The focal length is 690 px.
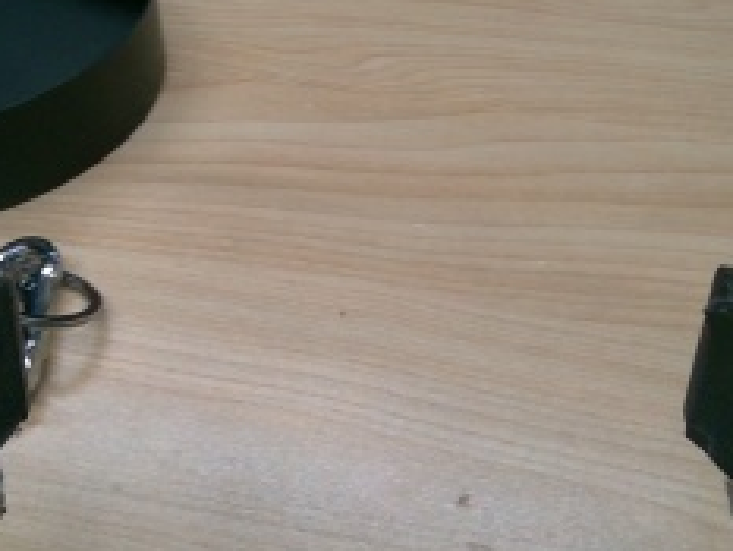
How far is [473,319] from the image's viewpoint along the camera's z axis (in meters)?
0.170

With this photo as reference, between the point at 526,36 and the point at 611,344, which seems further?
the point at 526,36

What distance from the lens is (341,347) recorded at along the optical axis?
159mm

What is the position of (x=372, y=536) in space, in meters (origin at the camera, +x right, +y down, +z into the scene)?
(0.001, 0.049, 0.131)

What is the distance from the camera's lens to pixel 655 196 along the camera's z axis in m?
0.208

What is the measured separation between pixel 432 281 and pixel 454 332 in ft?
0.053

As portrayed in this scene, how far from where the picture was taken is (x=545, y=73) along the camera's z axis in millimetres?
249

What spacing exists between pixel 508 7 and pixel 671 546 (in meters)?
0.214

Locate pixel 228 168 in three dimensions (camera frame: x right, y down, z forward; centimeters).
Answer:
(-4.1, -3.2, 19.8)

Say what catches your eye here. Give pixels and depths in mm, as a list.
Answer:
- clip (51, 297): 157 mm

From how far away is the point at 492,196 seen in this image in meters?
0.201

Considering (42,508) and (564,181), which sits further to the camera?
(564,181)

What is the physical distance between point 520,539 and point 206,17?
0.213m

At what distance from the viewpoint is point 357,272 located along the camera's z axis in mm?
176

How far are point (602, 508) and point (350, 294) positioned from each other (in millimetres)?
71

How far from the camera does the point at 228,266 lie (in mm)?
172

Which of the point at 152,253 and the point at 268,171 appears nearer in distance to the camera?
the point at 152,253

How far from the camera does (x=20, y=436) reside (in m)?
0.134
